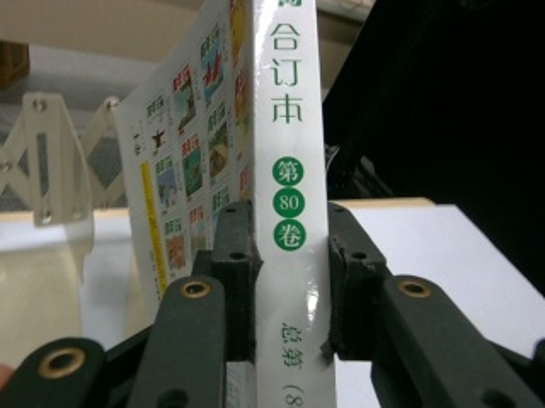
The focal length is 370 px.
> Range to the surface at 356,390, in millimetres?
344
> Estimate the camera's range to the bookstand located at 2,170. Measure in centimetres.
26.8
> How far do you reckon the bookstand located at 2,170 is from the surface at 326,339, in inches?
11.4
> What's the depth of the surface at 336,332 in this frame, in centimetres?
8.3
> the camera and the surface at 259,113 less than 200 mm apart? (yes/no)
Yes
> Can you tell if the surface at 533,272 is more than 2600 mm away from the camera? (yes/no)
No
